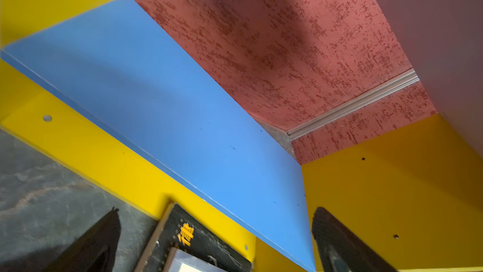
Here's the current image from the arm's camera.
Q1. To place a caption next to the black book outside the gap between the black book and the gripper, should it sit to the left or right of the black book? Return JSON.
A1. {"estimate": "left"}

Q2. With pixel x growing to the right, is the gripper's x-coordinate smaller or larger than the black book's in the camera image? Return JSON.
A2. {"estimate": "larger"}

